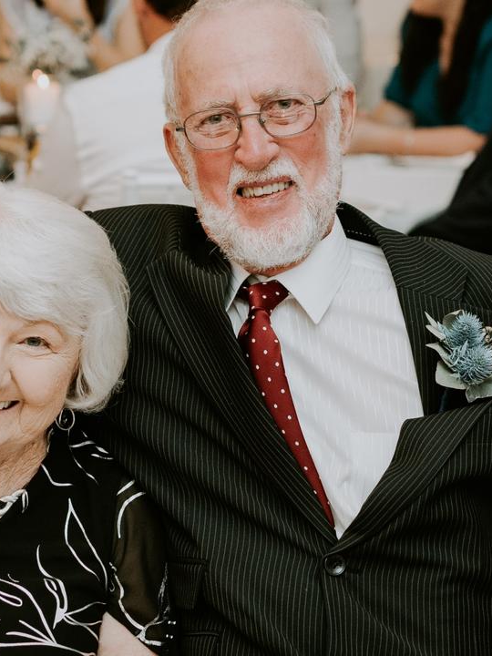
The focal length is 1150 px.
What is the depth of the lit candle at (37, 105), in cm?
354.9
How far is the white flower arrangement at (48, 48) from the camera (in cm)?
383.0
